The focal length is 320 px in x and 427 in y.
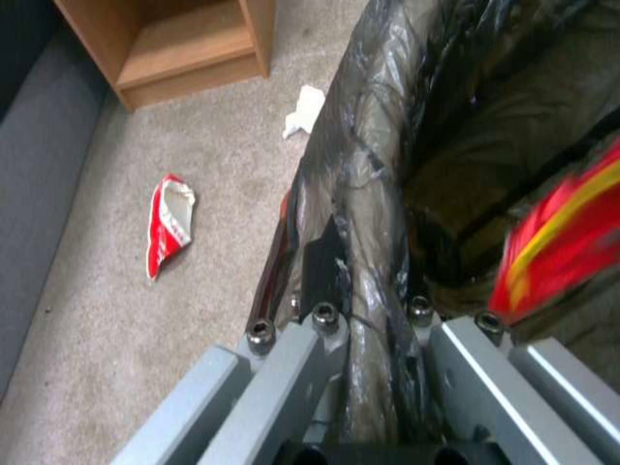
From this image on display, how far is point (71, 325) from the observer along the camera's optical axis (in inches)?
24.17

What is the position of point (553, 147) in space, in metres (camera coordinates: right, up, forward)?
(0.166, 0.047, 0.215)

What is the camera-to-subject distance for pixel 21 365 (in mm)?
599

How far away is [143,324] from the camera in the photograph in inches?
22.75

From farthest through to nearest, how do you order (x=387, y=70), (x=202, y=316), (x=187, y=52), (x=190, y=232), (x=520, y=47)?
(x=187, y=52) > (x=190, y=232) > (x=202, y=316) > (x=520, y=47) > (x=387, y=70)

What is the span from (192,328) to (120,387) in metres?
0.138

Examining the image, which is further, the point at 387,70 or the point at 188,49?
the point at 188,49

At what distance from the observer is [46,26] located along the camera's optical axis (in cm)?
70.7

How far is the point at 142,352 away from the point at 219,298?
15.0cm

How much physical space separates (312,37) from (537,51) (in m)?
0.718

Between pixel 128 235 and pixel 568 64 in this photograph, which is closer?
pixel 568 64

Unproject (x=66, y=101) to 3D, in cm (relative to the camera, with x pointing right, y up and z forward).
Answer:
(-58.3, 24.8, 76.0)

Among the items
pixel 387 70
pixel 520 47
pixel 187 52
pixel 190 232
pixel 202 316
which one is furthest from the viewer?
pixel 187 52

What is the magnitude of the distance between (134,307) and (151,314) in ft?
0.141

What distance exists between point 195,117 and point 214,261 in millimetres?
341

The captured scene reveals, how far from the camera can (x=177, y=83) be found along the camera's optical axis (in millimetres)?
817

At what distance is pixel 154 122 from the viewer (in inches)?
32.37

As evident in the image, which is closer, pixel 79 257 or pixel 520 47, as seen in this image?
pixel 520 47

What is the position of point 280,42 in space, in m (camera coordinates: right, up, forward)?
(-0.076, 0.389, 0.843)

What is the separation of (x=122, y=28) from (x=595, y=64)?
990 millimetres

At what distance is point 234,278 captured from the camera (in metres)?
0.576

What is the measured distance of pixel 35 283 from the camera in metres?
0.647

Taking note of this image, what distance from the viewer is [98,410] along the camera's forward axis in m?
0.527
